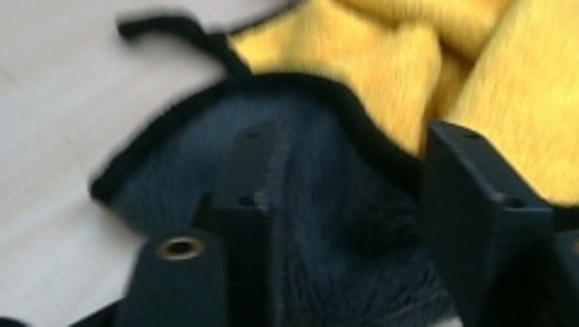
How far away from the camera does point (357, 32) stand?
0.21 metres

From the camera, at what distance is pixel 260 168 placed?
3.28 inches

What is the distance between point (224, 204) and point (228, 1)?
19.3 centimetres

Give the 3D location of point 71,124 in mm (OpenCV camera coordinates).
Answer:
(-82, -15, 200)

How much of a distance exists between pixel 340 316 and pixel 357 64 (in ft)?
0.32

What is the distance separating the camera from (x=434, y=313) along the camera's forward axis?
0.539 ft

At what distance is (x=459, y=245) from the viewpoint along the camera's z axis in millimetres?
84

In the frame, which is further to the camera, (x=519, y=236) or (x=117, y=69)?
(x=117, y=69)

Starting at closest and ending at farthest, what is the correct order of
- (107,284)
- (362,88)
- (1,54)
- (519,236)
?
(519,236), (107,284), (362,88), (1,54)

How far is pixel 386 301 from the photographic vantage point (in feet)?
0.52

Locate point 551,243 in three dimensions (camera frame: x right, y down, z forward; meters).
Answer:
(0.035, 0.011, 0.070)

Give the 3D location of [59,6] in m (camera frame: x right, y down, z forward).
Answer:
(-0.103, -0.071, 0.236)

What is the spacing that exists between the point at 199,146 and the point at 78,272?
0.06 metres

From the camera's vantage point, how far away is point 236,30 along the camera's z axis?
0.764ft

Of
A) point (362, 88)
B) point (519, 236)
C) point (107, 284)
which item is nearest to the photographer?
point (519, 236)

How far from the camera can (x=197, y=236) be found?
72mm

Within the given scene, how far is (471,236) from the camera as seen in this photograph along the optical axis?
0.259 feet

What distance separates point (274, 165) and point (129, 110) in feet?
0.45

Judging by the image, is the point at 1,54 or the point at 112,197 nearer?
the point at 112,197

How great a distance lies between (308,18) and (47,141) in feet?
0.37

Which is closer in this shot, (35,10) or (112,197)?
(112,197)

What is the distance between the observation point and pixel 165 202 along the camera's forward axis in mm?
174

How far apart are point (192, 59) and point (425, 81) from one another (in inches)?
3.86
